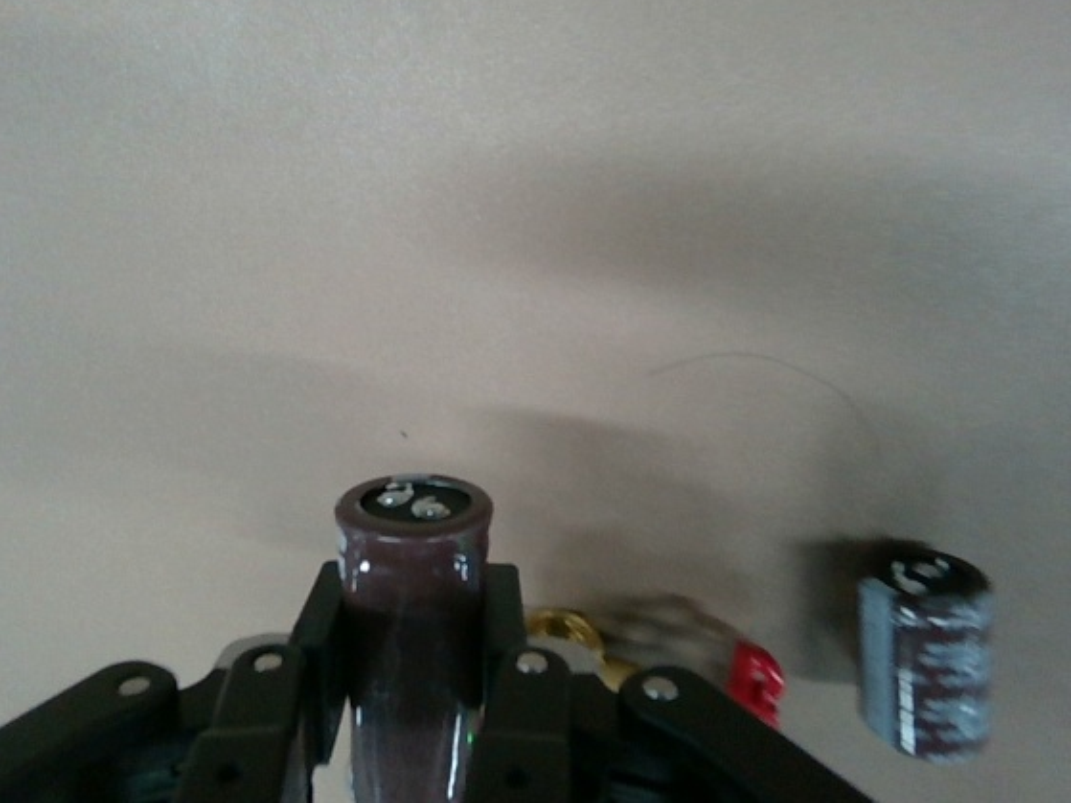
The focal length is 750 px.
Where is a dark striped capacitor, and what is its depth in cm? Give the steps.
Pixel: (924, 600)
Endpoints: (925, 547), (925, 759)
Size in the image = 759 − 547 = 212 px
Actual size ≈ 5.4 cm
Depth = focal length × actual size / size in the image = 750 × 5.4 / 212 = 19.1 cm
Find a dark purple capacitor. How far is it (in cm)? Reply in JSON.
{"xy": [412, 529], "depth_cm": 13.0}
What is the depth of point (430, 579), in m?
0.129
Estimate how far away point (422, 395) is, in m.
0.221
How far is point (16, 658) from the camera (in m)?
0.278
